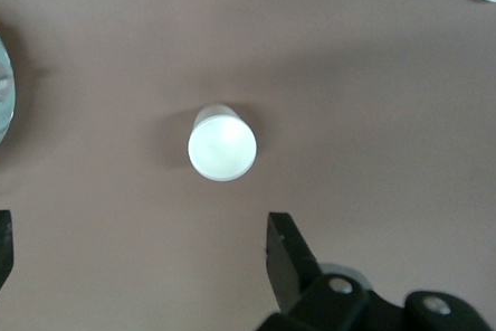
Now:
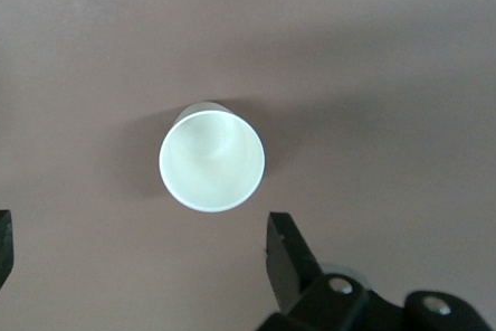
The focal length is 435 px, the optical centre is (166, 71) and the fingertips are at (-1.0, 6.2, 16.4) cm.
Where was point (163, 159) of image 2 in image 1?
[190, 148]
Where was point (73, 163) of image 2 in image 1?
[122, 143]
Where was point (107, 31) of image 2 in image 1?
[150, 53]
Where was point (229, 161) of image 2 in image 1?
[233, 150]
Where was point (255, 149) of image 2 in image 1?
[250, 142]
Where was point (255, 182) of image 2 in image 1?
[249, 163]
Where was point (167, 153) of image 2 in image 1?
[191, 142]
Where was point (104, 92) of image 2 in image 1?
[146, 95]
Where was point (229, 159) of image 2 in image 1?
[233, 149]
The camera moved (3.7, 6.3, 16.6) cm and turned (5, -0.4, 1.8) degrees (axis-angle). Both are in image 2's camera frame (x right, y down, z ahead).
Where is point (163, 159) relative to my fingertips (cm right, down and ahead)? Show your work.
Same point in image 1: (190, 148)
Lens distortion: small
Corrected for the turn = (190, 148) rotated by (-5, 0.4, -1.8) degrees = (197, 187)
Parallax in x = 197 − 163 = 34 px
Pixels from centre = 197 − 166 = 31 px
Depth = (focal length × move right − pixels from centre × move ahead) / parallax = (435 × 3.7 − 31 × 16.6) / 34 = (1609.5 − 514.6) / 34 = 1094.9 / 34 = 32.2 cm
Right of the camera = (x − centre x) × depth / focal length = (163 − 166) × 32.2 / 435 = -0.2 cm
Down from the camera = (y − centre y) × depth / focal length = (159 − 71) × 32.2 / 435 = 6.5 cm
Offset = (right, down, depth) − fingertips = (-0.2, 6.5, 32.2) − (-1.0, 6.2, 16.4) = (0.8, 0.3, 15.8) cm
Is that point where the fingertips would close? no
